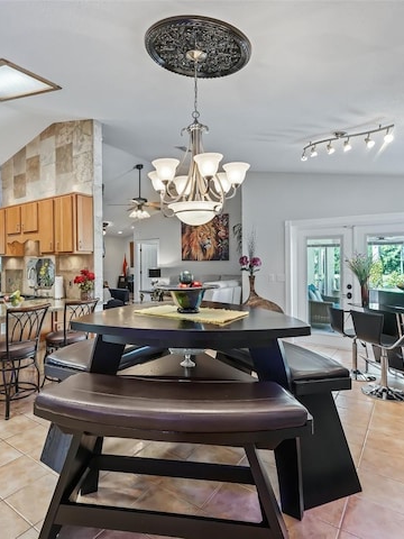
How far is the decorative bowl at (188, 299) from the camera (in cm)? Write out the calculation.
Edge pixels: (160, 289), (211, 287)
Physical size ≈ 28.4 cm
Size in the image = √((211 - 160)² + (289 - 287)²) = 51 px
Focal length ≈ 350 px
Distance from the camera = focal length × physical size / size in the image = 350 × 28.4 / 51 = 194.9 cm
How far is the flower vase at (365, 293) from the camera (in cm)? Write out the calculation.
Edge pixels: (363, 283), (366, 307)
Physical size ≈ 28.2 cm
Size in the image = √((366 - 363)² + (307 - 283)²) = 24 px
Distance from the camera = focal length × physical size / size in the image = 350 × 28.2 / 24 = 411.2 cm
